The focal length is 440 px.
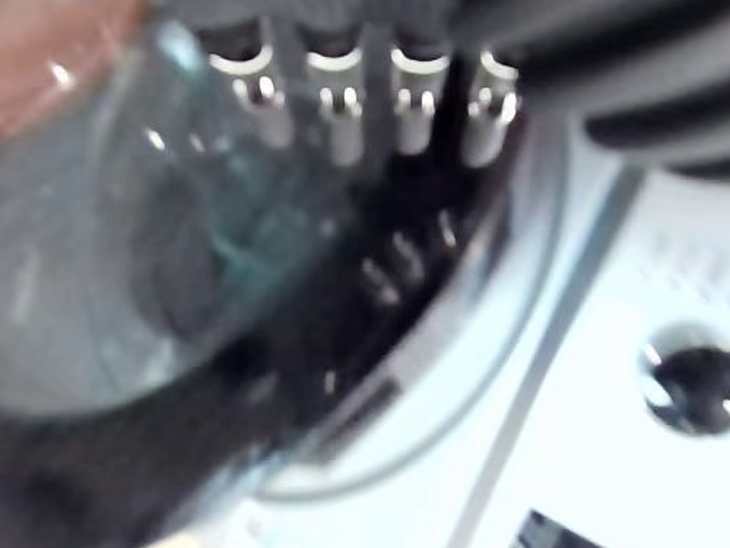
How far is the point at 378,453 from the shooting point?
0.253 meters

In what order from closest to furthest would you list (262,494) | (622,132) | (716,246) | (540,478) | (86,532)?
1. (622,132)
2. (86,532)
3. (716,246)
4. (540,478)
5. (262,494)

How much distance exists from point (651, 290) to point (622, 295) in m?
0.011

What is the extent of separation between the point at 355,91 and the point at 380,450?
0.214 metres

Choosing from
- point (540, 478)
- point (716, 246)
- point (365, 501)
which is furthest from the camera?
point (365, 501)

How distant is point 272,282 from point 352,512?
0.150 m

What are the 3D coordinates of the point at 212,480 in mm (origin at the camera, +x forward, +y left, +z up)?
(203, 69, -92)

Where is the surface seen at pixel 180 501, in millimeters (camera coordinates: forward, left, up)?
(189, 77, -95)

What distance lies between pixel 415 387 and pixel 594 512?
9.7cm

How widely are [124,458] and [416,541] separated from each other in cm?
15.5

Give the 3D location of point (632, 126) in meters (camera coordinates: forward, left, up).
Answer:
(0.073, -0.045, 0.025)

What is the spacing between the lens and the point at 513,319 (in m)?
0.213

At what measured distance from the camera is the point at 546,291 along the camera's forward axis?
20.6 cm

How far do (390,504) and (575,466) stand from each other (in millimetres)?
103

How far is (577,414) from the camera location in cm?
19.9

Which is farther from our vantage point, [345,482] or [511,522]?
[345,482]

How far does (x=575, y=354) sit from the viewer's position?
0.199m

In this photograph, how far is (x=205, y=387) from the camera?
18.5 centimetres

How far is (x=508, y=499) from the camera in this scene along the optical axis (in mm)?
211

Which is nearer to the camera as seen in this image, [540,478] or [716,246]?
[716,246]

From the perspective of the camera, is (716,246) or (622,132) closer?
(622,132)

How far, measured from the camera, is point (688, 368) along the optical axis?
177mm

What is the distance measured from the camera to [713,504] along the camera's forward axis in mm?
182
